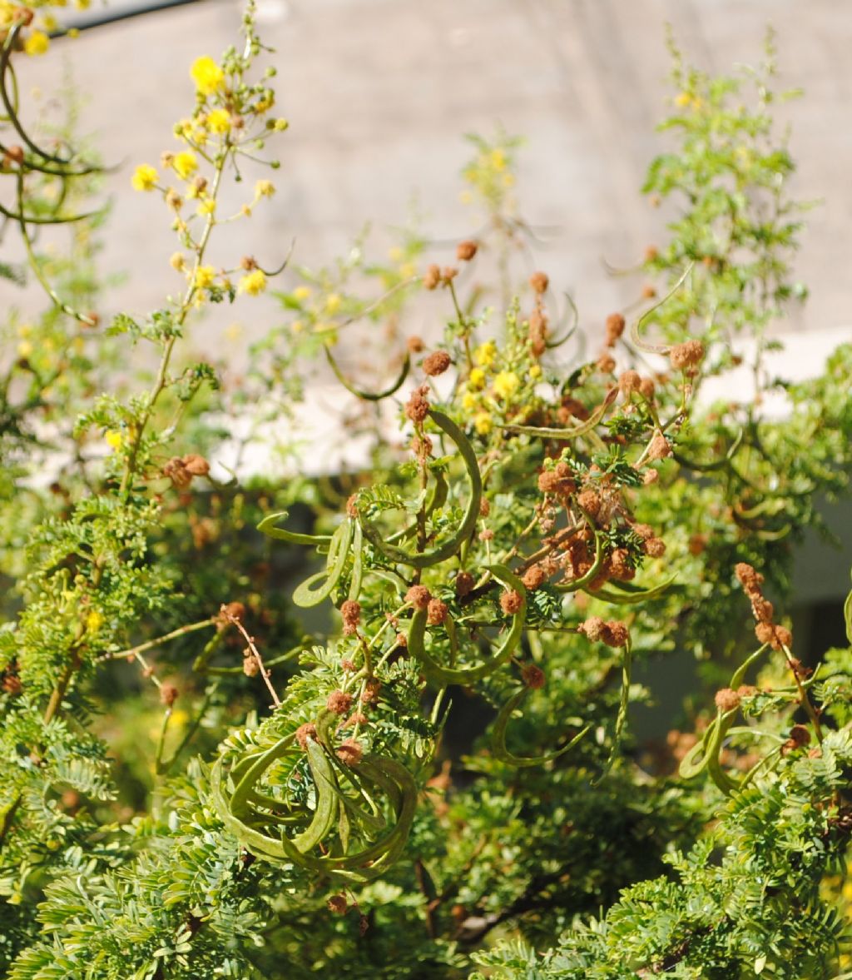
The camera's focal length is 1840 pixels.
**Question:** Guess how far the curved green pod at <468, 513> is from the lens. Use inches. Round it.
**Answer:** The curved green pod at <468, 513> sits about 27 in away.

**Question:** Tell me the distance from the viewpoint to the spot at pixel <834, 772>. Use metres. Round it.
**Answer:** Looks like 0.70 m.

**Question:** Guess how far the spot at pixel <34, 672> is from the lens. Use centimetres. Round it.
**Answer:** Roughly 80 cm.

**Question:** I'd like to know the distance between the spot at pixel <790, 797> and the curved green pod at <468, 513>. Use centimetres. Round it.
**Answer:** Just about 17 cm.

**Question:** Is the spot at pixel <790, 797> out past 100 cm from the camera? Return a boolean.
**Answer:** False

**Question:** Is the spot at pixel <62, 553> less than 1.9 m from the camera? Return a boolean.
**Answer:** True

